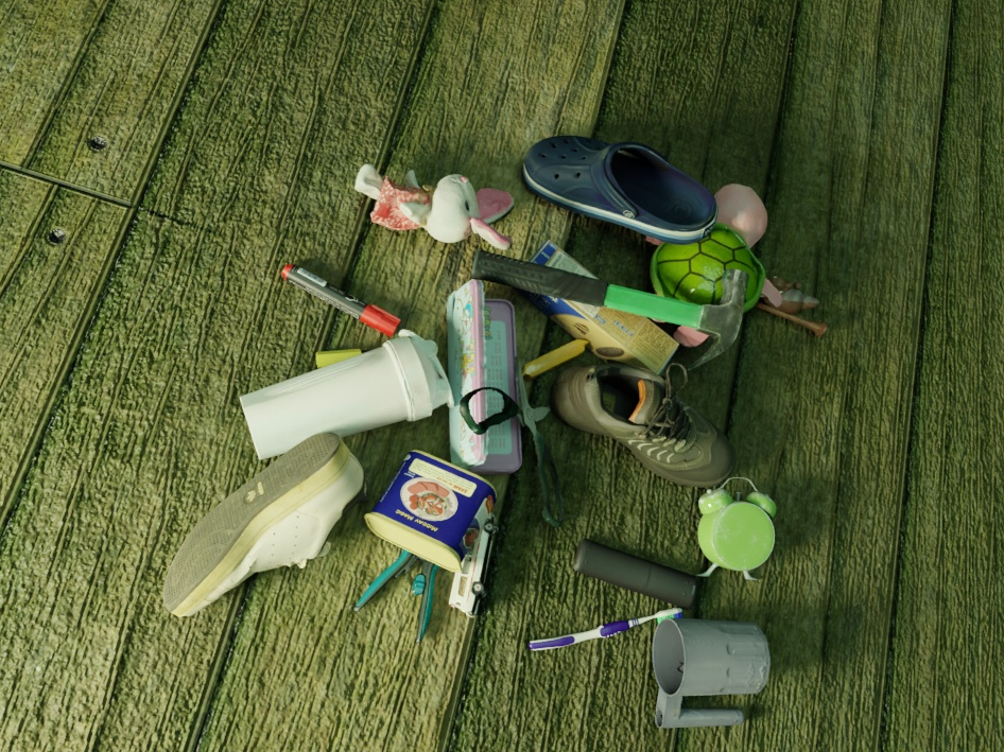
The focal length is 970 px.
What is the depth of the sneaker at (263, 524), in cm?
101.3
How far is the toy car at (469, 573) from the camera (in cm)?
107.1
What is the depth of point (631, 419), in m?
1.064
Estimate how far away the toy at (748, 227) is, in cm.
121.6
